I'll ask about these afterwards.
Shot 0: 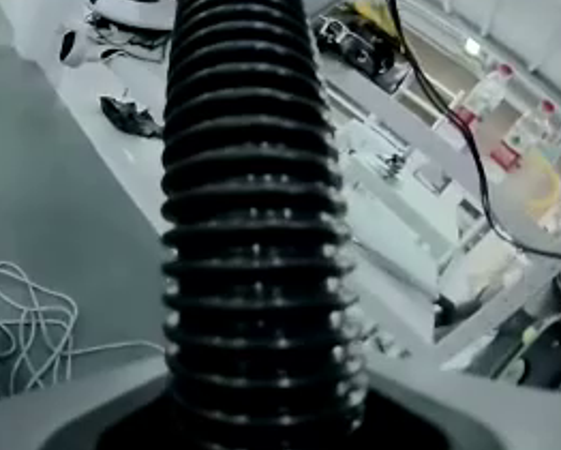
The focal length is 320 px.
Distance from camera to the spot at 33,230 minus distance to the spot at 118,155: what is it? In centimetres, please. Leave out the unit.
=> -62.1
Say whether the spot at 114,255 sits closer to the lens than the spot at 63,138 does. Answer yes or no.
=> yes
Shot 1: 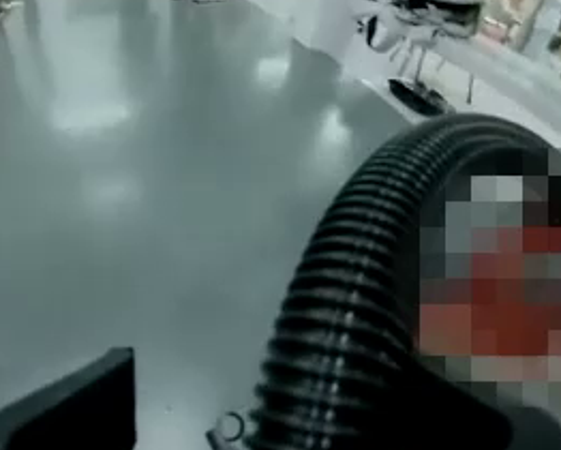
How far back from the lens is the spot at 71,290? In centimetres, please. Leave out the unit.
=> 56.7
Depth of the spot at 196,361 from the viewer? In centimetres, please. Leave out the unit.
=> 53.9
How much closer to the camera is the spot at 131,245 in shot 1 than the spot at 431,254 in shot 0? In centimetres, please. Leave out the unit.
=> 63.5
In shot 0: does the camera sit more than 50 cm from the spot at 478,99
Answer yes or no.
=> yes
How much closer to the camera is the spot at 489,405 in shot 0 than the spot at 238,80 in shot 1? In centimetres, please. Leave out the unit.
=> 111.8
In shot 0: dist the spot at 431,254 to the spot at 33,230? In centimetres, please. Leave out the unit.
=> 140.8
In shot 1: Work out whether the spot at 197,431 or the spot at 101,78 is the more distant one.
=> spot at 101,78
